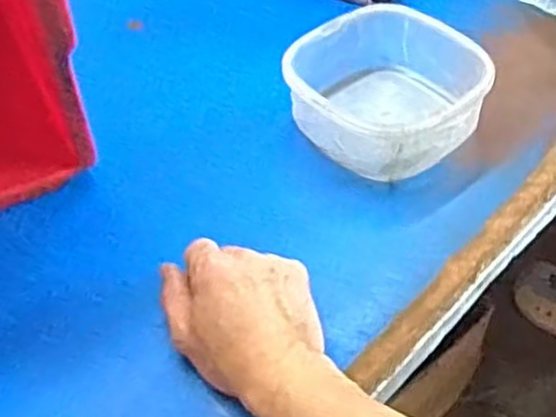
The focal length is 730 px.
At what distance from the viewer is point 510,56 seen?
2.463ft

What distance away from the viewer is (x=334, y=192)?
2.130 ft

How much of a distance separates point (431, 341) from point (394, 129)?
0.554 feet

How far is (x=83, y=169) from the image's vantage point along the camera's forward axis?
2.136 feet

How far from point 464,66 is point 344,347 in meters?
0.290

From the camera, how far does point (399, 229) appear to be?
0.610 metres

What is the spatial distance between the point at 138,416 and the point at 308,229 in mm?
195

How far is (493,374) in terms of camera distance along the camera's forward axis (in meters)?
1.274

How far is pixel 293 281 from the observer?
52.3cm

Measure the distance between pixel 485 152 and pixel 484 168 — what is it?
0.022 meters

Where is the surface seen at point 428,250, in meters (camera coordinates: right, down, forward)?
(0.122, 0.035, 0.589)

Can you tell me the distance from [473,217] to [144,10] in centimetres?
43.5

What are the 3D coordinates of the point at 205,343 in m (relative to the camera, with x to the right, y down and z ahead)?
(-0.044, 0.086, 0.504)

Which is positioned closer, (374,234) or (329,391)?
(329,391)

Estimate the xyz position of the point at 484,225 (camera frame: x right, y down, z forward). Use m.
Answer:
(0.170, 0.015, 0.592)

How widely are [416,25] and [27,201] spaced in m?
0.380

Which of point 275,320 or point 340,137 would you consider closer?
point 275,320

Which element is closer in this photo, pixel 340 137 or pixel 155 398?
pixel 155 398

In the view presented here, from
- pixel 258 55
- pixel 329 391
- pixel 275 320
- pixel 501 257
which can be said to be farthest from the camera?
pixel 258 55

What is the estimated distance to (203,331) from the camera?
506mm

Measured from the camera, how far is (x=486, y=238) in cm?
58.8

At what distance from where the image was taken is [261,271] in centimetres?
51.2

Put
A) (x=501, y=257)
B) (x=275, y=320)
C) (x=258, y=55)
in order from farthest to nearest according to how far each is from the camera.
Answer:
(x=258, y=55) → (x=501, y=257) → (x=275, y=320)
